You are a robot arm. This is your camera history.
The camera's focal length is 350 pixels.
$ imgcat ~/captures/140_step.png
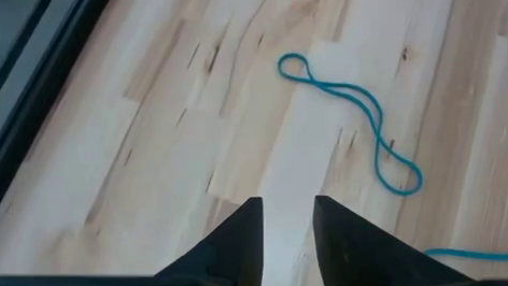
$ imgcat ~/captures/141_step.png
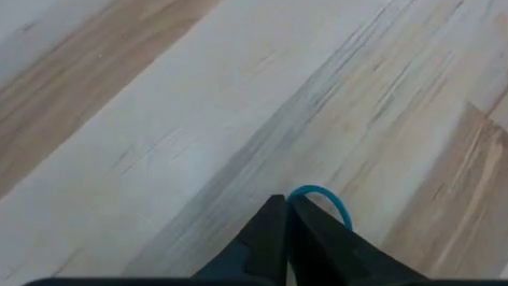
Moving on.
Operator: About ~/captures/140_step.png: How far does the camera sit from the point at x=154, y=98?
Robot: 31.1 centimeters
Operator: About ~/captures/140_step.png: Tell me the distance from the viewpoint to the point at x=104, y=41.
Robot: 35.0 centimeters
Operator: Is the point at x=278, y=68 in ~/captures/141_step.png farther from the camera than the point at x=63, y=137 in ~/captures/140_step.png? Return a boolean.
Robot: false
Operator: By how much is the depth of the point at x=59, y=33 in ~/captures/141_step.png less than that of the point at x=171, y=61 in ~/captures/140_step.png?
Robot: 20.1 centimeters
